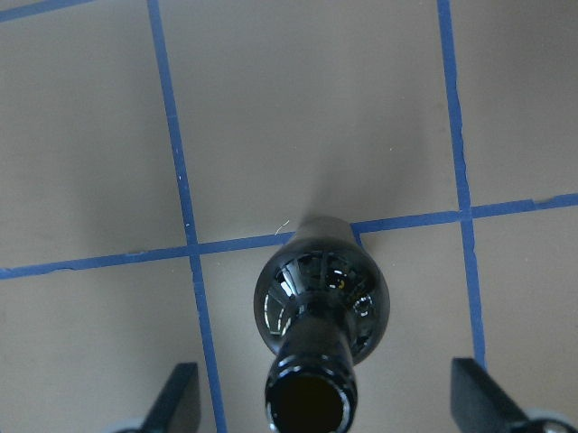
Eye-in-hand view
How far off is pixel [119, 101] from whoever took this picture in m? around 0.379 m
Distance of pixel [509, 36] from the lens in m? around 0.336 m
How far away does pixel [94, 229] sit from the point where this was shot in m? around 0.393 m
